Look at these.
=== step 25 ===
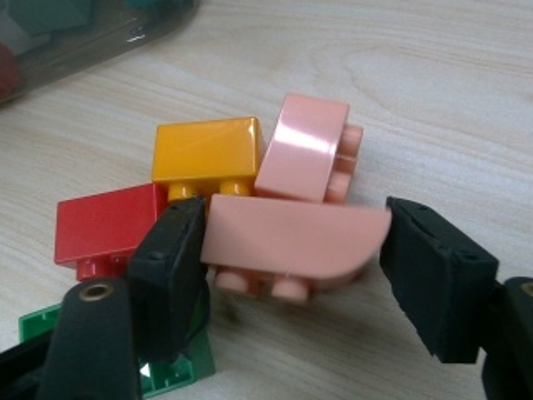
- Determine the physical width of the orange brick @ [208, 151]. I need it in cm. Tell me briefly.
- I'd say 2.2cm.
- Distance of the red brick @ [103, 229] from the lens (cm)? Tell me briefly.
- Estimated at 10.3cm.
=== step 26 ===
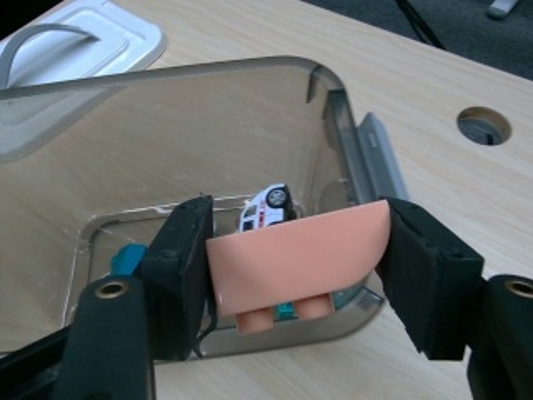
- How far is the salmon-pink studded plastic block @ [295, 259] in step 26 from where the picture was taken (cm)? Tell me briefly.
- Estimated at 8.9cm.
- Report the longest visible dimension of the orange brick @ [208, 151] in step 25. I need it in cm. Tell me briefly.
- Probably 3.2cm.
